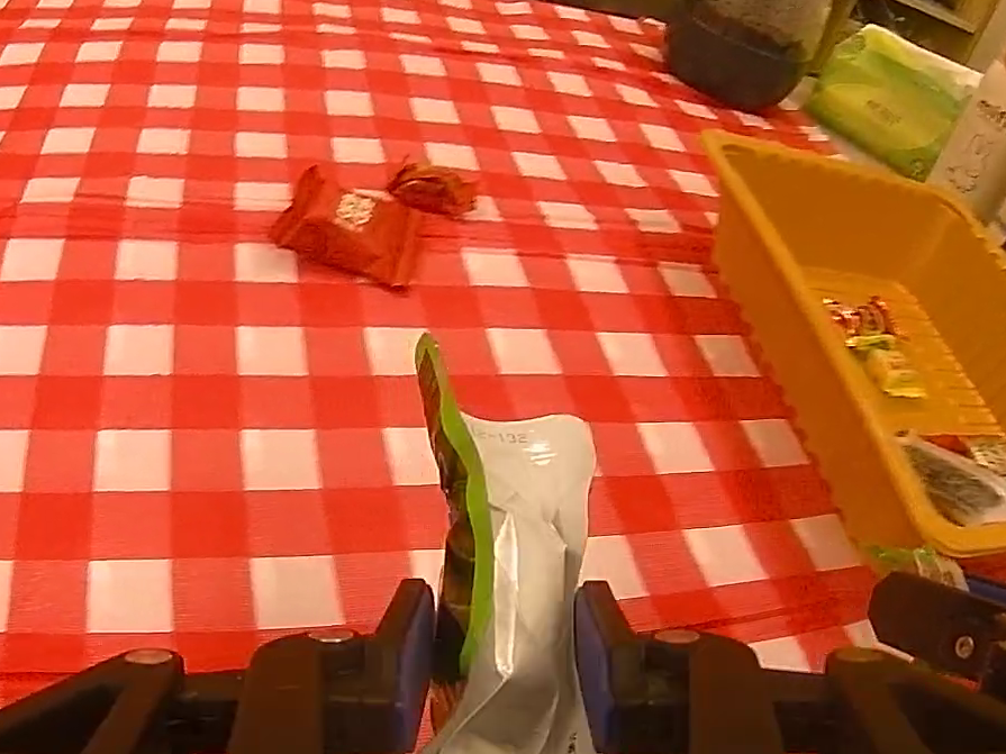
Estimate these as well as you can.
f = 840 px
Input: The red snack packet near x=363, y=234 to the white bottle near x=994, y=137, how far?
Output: 494 mm
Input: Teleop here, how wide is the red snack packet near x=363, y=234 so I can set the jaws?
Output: 38 mm
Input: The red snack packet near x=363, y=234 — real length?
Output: 63 mm
